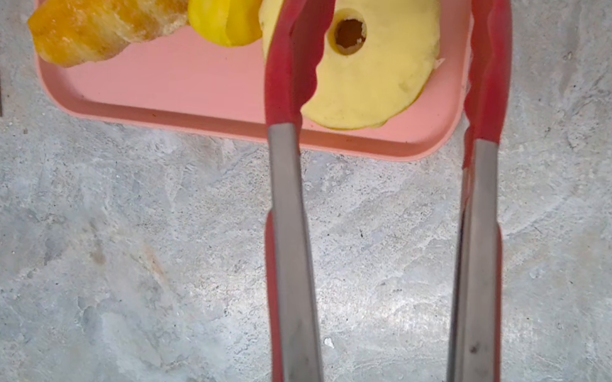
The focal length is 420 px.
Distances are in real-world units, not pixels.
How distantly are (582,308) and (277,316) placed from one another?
20.7 centimetres

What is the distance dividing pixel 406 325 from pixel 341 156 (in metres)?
0.105

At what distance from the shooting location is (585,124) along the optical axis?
0.678ft

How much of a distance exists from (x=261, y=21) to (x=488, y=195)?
14.9 cm

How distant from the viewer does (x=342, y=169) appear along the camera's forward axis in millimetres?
258

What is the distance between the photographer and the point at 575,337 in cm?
22.3

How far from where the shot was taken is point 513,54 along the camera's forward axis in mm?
215

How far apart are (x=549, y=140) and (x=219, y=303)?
228 millimetres

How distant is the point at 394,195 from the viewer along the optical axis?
0.817ft

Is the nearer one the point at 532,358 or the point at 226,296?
the point at 532,358

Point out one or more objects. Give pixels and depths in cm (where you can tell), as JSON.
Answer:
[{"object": "ring doughnut", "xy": [380, 33]}, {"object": "pink tray", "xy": [197, 91], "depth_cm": 28.0}]

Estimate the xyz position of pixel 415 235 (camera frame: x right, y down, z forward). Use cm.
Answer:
(6.6, 2.6, 24.7)

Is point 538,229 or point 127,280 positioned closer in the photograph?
point 538,229

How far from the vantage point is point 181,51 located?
280mm

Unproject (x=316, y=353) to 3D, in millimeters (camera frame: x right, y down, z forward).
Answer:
(3, 33, 94)

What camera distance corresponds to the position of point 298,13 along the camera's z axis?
0.131m

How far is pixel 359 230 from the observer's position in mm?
259
